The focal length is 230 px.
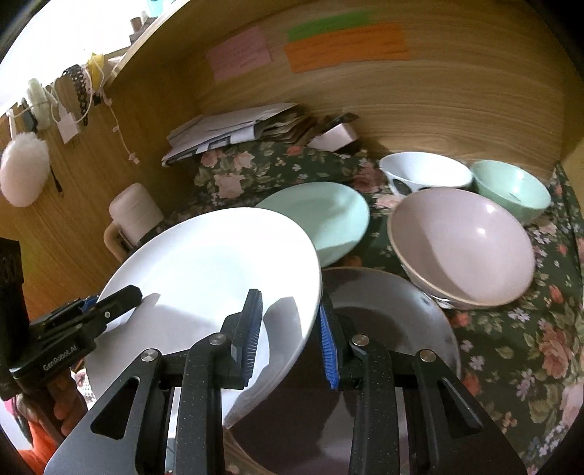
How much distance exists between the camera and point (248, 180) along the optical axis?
0.355 meters

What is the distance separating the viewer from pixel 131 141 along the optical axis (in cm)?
32.9

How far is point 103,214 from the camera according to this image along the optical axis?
1.032 ft

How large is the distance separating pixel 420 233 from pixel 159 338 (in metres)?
0.263

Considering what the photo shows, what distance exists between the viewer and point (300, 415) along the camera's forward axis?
0.456 ft

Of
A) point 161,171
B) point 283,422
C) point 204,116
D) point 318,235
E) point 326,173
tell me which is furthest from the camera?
point 204,116

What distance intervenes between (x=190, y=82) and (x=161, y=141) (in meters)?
0.172

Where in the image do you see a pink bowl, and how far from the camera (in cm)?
(464,249), 19.2 cm

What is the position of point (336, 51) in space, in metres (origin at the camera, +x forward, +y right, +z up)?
(0.262, 0.082, 0.309)

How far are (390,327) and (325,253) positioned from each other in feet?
0.387

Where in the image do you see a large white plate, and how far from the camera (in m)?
(218, 263), 0.170 m

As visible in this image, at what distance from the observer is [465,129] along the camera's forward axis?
24.8cm

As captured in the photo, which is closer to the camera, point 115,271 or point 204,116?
point 115,271

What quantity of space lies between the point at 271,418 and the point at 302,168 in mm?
317

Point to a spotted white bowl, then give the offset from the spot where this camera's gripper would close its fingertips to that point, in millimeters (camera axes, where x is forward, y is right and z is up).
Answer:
(423, 171), offset (178, 224, 152)

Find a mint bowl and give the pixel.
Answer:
(511, 190)

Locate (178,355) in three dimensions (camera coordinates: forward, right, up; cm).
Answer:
(7.1, -4.1, -4.3)

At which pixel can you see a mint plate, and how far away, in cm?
(324,216), 31.7 cm

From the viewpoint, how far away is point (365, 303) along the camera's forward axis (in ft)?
0.636

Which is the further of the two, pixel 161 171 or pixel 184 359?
pixel 161 171

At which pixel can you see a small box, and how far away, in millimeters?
[336, 135], 314 millimeters

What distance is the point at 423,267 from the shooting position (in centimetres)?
19.2

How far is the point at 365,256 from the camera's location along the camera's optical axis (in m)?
0.242
